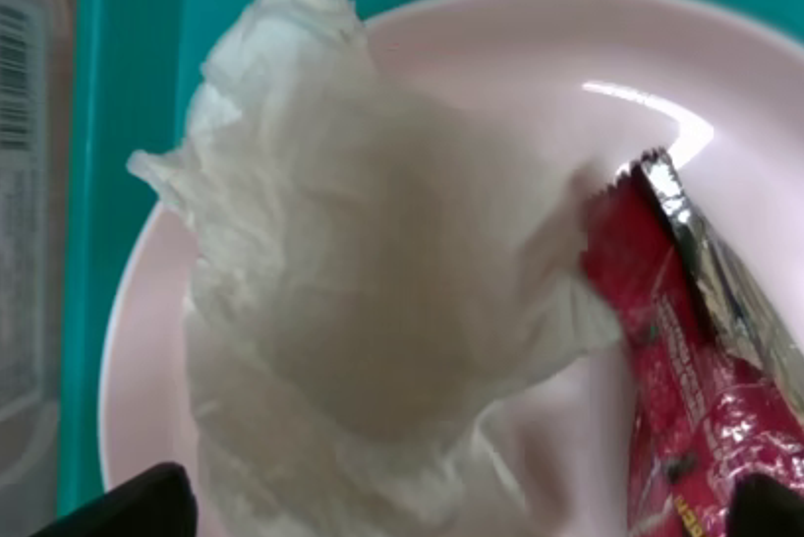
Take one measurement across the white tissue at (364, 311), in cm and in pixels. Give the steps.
True size ≈ 8.4 cm
Opposite edges: (188, 351), (573, 264)
Apparent size = √((573 − 188)² + (351 − 264)²) = 395 px
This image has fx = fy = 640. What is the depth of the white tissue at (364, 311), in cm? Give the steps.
Depth = focal length × true size ÷ apparent size = 640 × 8.4 ÷ 395 = 13.6 cm
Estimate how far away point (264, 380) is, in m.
0.132
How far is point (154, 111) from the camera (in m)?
0.148
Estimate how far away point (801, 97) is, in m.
0.121
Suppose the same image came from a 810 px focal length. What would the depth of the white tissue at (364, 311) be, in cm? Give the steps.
Depth = focal length × true size ÷ apparent size = 810 × 8.4 ÷ 395 = 17.2 cm
